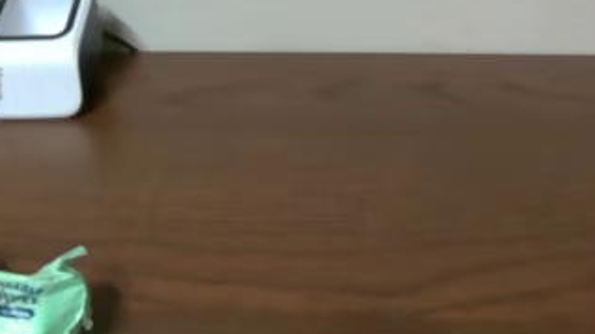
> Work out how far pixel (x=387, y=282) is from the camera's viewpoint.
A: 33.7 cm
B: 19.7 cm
A: 33.7 cm
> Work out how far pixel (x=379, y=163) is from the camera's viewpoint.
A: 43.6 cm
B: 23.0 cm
A: 43.6 cm
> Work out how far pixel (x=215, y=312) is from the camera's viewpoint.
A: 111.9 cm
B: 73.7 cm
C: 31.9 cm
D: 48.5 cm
C: 31.9 cm
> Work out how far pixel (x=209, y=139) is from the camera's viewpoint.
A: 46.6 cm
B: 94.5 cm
A: 46.6 cm
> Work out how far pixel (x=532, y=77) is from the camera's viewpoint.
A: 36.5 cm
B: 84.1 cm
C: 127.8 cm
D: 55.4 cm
D: 55.4 cm
